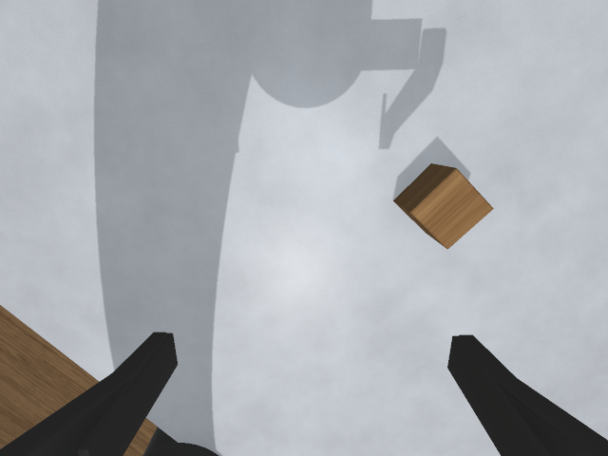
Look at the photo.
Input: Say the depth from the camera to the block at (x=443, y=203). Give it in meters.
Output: Approx. 0.167 meters.
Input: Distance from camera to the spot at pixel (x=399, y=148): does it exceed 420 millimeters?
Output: No.
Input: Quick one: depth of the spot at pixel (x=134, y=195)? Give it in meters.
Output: Approx. 0.199 meters.
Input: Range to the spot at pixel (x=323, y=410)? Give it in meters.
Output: Approx. 0.257 meters.
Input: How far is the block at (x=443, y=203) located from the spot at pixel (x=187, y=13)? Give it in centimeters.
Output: Approx. 18.4 centimeters.
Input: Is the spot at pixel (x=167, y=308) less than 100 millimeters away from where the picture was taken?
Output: No.
